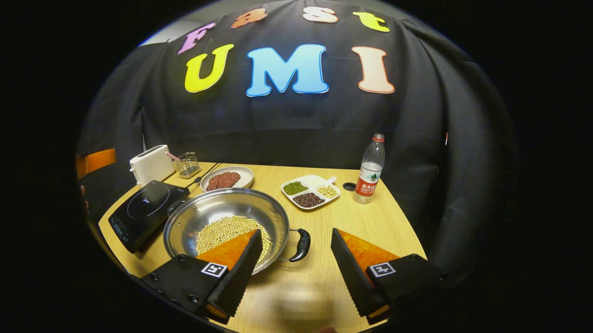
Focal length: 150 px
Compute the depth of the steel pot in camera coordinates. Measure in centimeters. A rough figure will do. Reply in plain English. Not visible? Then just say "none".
The camera is separated from the steel pot by 33 centimetres.
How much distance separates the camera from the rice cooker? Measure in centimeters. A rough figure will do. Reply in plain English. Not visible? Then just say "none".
none
